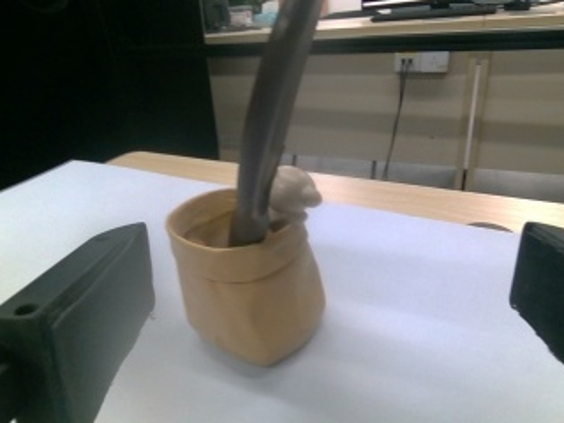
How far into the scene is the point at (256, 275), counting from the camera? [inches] 7.3 inches
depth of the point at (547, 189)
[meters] 1.282 meters
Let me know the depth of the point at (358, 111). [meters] 1.433 meters
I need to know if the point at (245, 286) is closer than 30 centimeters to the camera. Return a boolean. true
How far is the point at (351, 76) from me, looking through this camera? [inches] 54.3 inches
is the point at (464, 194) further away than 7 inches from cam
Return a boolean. true
